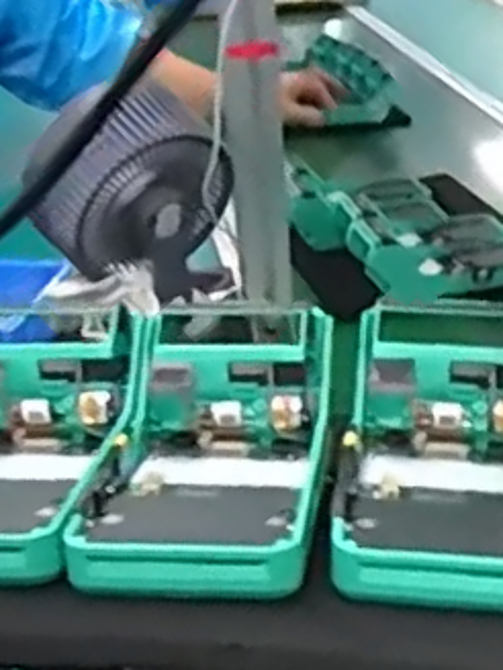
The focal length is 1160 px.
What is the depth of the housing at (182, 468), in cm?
41.7
